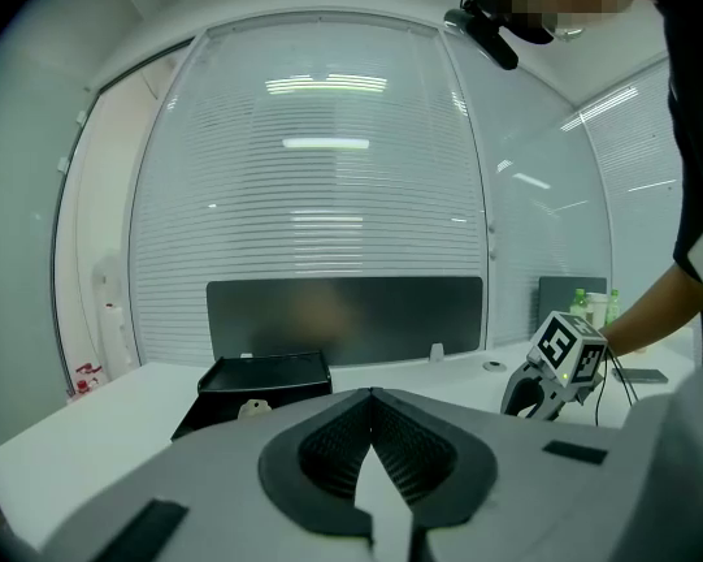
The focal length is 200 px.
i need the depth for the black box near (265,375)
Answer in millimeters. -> 347
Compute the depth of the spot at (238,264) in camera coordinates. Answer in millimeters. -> 513
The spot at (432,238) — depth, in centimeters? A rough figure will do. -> 56
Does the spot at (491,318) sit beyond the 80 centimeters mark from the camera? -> No
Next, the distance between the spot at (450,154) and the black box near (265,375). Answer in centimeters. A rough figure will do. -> 83
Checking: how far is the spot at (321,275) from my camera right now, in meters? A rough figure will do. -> 0.53
